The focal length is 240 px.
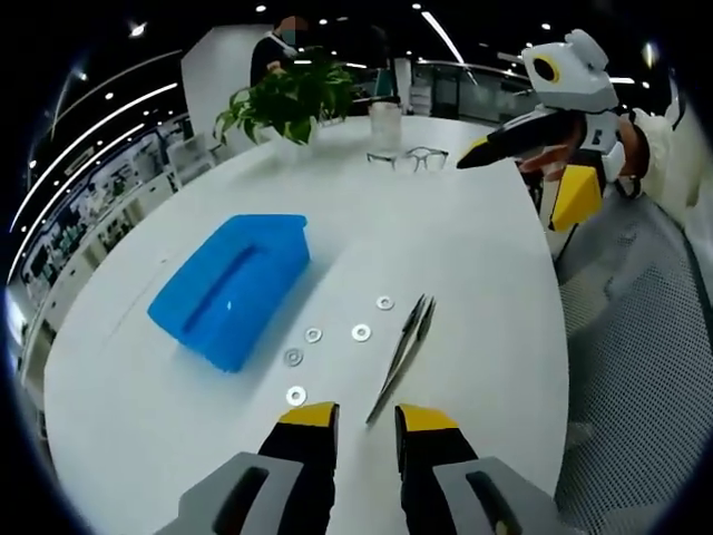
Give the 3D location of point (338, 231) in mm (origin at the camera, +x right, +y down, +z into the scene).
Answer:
(-41, -76, 298)

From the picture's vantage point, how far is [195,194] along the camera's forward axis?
1.773ft

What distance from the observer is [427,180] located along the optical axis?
15.89 inches

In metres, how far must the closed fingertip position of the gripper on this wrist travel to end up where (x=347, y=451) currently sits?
0.056

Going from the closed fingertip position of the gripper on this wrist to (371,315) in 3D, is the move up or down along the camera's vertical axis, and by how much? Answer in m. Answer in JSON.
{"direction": "up", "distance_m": 0.035}

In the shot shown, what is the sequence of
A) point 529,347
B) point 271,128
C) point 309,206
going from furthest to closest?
point 271,128 > point 309,206 > point 529,347

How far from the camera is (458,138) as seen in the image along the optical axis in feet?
2.281

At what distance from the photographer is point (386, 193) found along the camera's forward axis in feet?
1.207

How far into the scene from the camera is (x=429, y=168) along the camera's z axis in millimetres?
446

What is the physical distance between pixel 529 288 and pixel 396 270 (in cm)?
15.0

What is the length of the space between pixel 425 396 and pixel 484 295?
11.6cm

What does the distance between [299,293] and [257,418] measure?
12.7 centimetres

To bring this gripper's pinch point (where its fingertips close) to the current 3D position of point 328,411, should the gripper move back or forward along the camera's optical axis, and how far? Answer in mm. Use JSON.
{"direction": "back", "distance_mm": 26}

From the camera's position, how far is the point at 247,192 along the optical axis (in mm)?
448

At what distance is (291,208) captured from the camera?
0.357 meters

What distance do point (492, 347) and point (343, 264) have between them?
0.171 m

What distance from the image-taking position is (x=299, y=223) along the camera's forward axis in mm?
225

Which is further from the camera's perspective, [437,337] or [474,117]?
[474,117]

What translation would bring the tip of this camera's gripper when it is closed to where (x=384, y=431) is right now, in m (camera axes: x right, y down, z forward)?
(0.007, 0.038, 0.023)

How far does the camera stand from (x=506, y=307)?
0.655 ft

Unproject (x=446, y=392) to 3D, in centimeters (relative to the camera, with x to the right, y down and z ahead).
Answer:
(5.6, 7.5, 15.4)

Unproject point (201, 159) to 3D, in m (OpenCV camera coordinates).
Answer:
(-1.784, -1.373, 1.725)

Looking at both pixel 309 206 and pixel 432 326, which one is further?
pixel 309 206

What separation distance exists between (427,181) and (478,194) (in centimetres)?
9.9

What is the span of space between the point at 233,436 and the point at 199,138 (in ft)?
9.312

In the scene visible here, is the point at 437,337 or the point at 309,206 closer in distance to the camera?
the point at 437,337

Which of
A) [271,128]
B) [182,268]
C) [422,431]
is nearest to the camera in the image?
[422,431]
